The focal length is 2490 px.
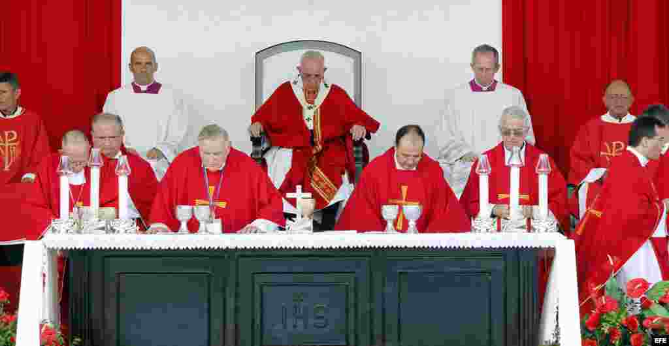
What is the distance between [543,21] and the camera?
20625 millimetres

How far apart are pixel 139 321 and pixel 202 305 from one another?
0.36 meters

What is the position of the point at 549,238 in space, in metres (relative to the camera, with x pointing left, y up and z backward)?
(-1.17, -0.36, -13.55)

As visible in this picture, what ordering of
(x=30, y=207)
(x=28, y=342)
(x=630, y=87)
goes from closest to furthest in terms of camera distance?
(x=28, y=342)
(x=30, y=207)
(x=630, y=87)

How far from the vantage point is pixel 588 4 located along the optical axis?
2058cm

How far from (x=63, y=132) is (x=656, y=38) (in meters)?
4.93

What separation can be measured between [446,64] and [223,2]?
1975 mm

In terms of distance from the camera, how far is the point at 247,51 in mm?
21109

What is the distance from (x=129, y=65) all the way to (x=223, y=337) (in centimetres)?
697

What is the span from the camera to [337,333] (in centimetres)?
1373

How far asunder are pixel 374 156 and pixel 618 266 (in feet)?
21.6

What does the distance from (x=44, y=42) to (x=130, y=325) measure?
717cm

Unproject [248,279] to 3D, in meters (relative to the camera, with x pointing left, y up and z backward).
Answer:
(0.47, -0.59, -13.69)

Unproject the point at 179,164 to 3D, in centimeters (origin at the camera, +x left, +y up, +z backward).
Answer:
(100, 5, -1608)

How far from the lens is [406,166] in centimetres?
1672

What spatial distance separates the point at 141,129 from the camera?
65.3 feet

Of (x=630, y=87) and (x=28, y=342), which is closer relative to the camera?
(x=28, y=342)

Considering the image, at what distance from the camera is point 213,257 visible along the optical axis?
44.9 ft

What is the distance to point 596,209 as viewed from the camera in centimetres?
1537

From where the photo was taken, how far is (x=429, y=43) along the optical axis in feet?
69.5

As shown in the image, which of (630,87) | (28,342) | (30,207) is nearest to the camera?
(28,342)

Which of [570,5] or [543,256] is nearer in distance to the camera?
[543,256]

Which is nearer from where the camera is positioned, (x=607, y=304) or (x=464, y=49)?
(x=607, y=304)
